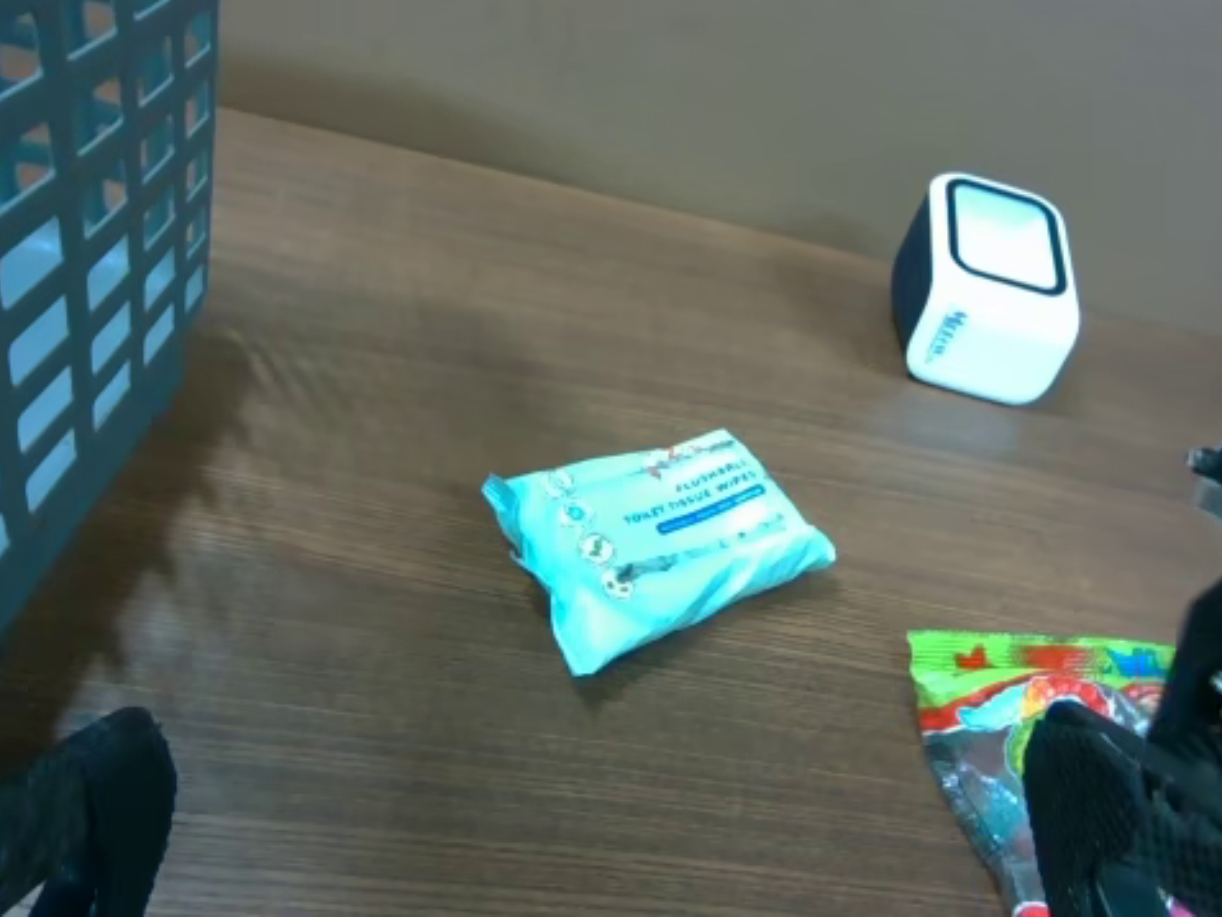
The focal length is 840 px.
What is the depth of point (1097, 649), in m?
0.349
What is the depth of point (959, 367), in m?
0.478
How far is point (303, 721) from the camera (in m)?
0.248
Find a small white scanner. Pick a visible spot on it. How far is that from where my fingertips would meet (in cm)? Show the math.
Where the fingertips would meet: pixel (596, 752), depth ≈ 9.5 cm
Small white scanner: pixel (987, 303), depth ≈ 45.7 cm
Ahead = object depth − fingertip depth = 45.7 − 9.5 = 36.2 cm
Right of the fingertips ≈ 21.2 cm
Down from the fingertips ≈ -11.9 cm
Distance = √(ahead² + right² + down²) = √(36.2² + 21.2² + (-11.9)²) = 43.6 cm
